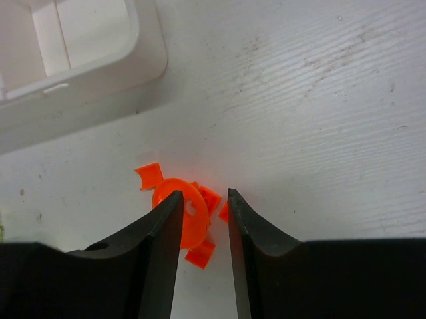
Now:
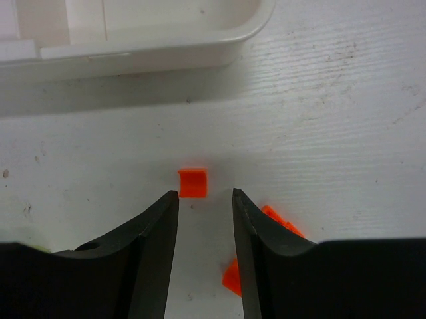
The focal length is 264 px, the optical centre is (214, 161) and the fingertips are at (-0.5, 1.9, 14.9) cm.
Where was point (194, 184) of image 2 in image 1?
[151, 177]
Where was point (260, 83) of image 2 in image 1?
[188, 85]
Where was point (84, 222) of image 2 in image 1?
[79, 222]
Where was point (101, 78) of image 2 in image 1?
[75, 107]
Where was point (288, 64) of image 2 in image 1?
[206, 66]
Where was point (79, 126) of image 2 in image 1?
[65, 146]
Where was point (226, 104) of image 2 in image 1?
[166, 108]
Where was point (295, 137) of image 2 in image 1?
[223, 125]
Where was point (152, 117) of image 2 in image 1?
[114, 130]
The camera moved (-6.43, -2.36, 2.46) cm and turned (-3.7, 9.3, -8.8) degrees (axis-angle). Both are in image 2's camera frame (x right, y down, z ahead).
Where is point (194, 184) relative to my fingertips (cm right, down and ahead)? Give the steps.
Match in image 1: (151, 177)
Lens distortion: small
With the camera's turn undone = (151, 177) rotated by (3.7, -9.3, 8.8) degrees = (103, 147)
Parallax in x = 103 - 194 = -91 px
Pixels from centre = 103 - 214 = -111 px
Depth = (focal length * move right - pixels from centre * move ahead) / parallax = (264 * (-6.43) - (-111) * 2.46) / (-91) = (-1697.52 - (-273.06)) / (-91) = -1424.46 / (-91) = 15.7 cm
Right of the camera = (x - centre x) * depth / focal length = (194 - 214) * 15.7 / 264 = -1.2 cm
Down from the camera = (y - centre y) * depth / focal length = (184 - 161) * 15.7 / 264 = 1.4 cm
From the fingertips = (right, down, depth) - fingertips = (-1.2, 1.4, 15.7) - (-0.5, 1.9, 14.9) = (-0.7, -0.5, 0.8) cm
Between the fingers? maybe
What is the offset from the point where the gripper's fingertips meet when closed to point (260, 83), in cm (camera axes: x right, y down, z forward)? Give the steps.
Match in image 1: (188, 85)
Lens distortion: small
With the camera's turn undone = (188, 85) rotated by (3.7, -9.3, 8.8) degrees = (157, 57)
Parallax in x = 157 - 260 = -103 px
Pixels from centre = 157 - 214 = -57 px
Depth = (focal length * move right - pixels from centre * move ahead) / parallax = (264 * (-6.43) - (-57) * 2.46) / (-103) = (-1697.52 - (-140.22)) / (-103) = -1557.3 / (-103) = 15.1 cm
Right of the camera = (x - centre x) * depth / focal length = (260 - 214) * 15.1 / 264 = 2.6 cm
Down from the camera = (y - centre y) * depth / focal length = (83 - 161) * 15.1 / 264 = -4.5 cm
From the fingertips = (right, down, depth) - fingertips = (2.6, -4.5, 15.1) - (-0.5, 1.9, 14.9) = (3.1, -6.4, 0.2) cm
Between the fingers? no
